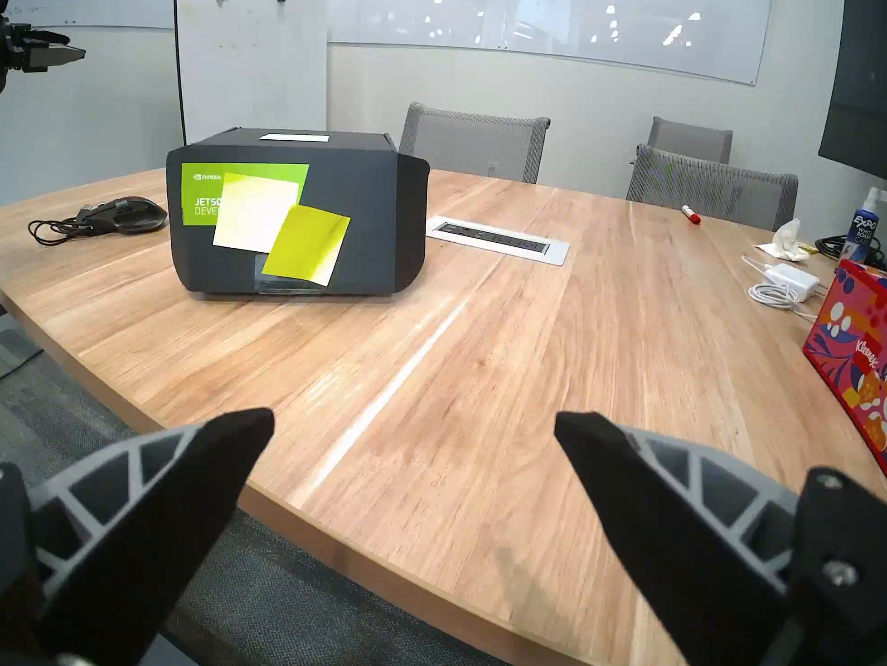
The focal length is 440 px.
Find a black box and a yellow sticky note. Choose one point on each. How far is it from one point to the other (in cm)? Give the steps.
Black box: at (360, 181), depth ≈ 45.3 cm
Yellow sticky note: at (312, 234), depth ≈ 45.3 cm
Difference across the image ≈ 7.4 cm
Depth difference = 45.3 − 45.3 = 0.0 cm
Total distance = √(difference across the image² + depth difference²) = √(7.4² + 0.0²) = 7.4 cm
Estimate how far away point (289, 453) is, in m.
0.286
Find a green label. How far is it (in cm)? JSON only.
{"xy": [199, 178], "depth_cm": 43.6}
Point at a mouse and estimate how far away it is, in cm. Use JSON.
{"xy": [130, 215], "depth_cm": 63.3}
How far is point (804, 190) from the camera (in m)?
2.158
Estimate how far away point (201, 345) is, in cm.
39.0
